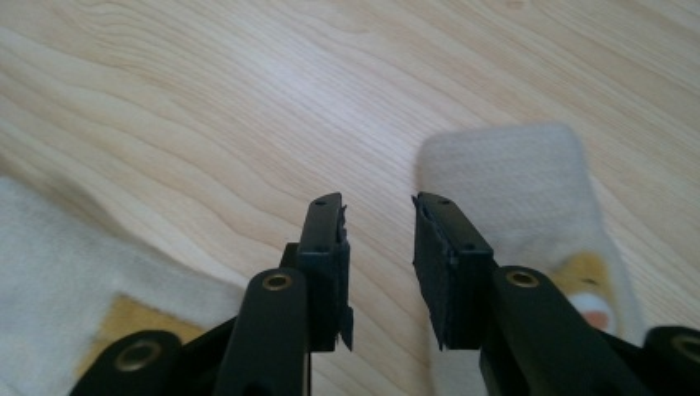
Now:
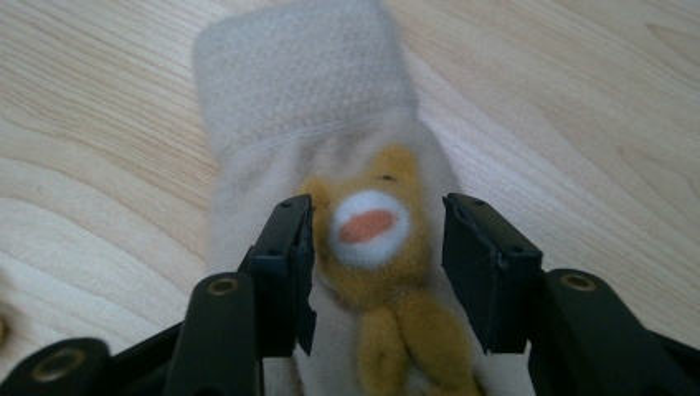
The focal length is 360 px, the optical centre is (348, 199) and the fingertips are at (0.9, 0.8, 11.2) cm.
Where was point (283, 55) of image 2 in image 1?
[506, 170]
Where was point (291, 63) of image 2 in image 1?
[512, 177]
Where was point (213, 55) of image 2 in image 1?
[447, 160]
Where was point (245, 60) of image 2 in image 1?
[475, 169]
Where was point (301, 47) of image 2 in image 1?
[520, 165]
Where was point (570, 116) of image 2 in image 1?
out of view
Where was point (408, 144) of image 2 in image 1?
[597, 255]
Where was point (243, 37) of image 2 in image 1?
[473, 150]
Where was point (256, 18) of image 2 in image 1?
[483, 137]
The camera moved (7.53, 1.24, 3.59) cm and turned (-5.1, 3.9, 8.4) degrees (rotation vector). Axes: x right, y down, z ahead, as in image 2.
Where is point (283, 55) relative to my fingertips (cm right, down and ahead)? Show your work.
Match in image 1: (506, 170)
Lens distortion: small
Corrected for the turn = (506, 170) rotated by (5.1, -3.9, -8.4) degrees = (471, 118)
Disparity in x = 471 - 283 = 188 px
Pixels from centre = 471 - 348 = 123 px
Depth = (focal length * move right - pixels from centre * move ahead) / disparity = (360 * 7.53 - 123 * 3.59) / 188 = (2710.8 - 441.57) / 188 = 2269.23 / 188 = 12.1 cm
Right of the camera = (x - centre x) * depth / focal length = (283 - 348) * 12.1 / 360 = -2.2 cm
Down from the camera = (y - centre y) * depth / focal length = (55 - 199) * 12.1 / 360 = -4.8 cm
From the fingertips = (right, down, depth) - fingertips = (-2.2, -4.8, 12.1) - (0.9, 0.8, 11.2) = (-3.1, -5.6, 0.9) cm
If I closed now, would that point be between the fingertips? no
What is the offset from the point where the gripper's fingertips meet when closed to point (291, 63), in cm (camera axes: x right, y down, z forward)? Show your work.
Match in image 1: (512, 177)
Lens distortion: small
Corrected for the turn = (512, 177) rotated by (5.1, -3.9, -8.4) degrees = (478, 124)
Disparity in x = 478 - 291 = 187 px
Pixels from centre = 478 - 348 = 130 px
Depth = (focal length * move right - pixels from centre * move ahead) / disparity = (360 * 7.53 - 130 * 3.59) / 187 = (2710.8 - 466.7) / 187 = 2244.1 / 187 = 12.0 cm
Right of the camera = (x - centre x) * depth / focal length = (291 - 348) * 12.0 / 360 = -1.9 cm
Down from the camera = (y - centre y) * depth / focal length = (63 - 199) * 12.0 / 360 = -4.5 cm
From the fingertips = (right, down, depth) - fingertips = (-1.9, -4.5, 12.0) - (0.9, 0.8, 11.2) = (-2.8, -5.3, 0.8) cm
If I closed now, would that point be between the fingertips? no
